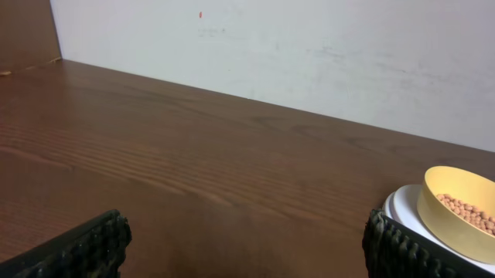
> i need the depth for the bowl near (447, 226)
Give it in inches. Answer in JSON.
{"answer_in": 10.4}
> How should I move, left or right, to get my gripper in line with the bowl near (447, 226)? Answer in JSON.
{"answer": "right"}
